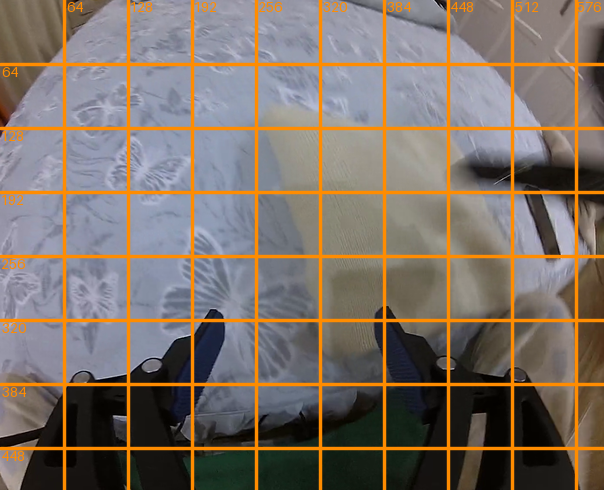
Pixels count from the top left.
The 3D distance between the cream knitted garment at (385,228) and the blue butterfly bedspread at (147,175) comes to 27.4 cm.
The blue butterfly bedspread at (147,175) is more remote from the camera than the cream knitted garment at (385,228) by 5.0 cm.
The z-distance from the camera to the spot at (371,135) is 28.0 cm.
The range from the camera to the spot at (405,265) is 21.5 cm.
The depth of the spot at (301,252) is 27.9 cm.
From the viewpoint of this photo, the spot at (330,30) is 53.0 cm away.
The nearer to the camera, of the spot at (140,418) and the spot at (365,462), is the spot at (140,418).
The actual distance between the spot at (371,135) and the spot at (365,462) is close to 35.1 cm.
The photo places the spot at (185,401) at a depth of 6.7 cm.
